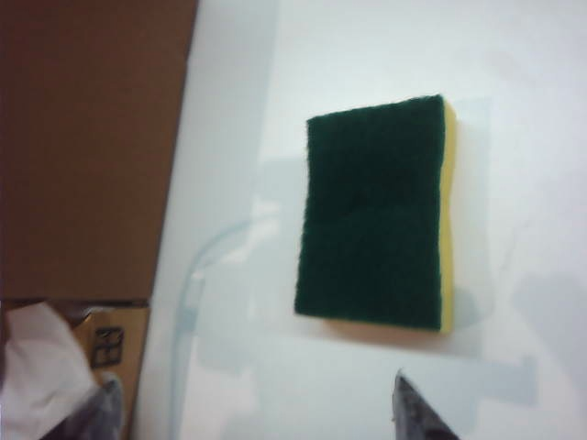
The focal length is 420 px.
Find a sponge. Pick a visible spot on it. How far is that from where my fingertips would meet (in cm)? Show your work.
Where the fingertips would meet: at (259, 380), depth ≈ 9.6 cm
Sponge: at (377, 225), depth ≈ 19.2 cm
Forward = object depth - fingertip depth = 19.2 - 9.6 = 9.6 cm
Right of the fingertips ≈ 4.5 cm
Down from the fingertips ≈ -3.4 cm
Distance = √(forward² + right² + down²) = √(9.6² + 4.5² + (-3.4)²) = 11.1 cm
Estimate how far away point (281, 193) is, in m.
0.257
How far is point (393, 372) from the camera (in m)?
0.204
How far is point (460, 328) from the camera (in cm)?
19.2
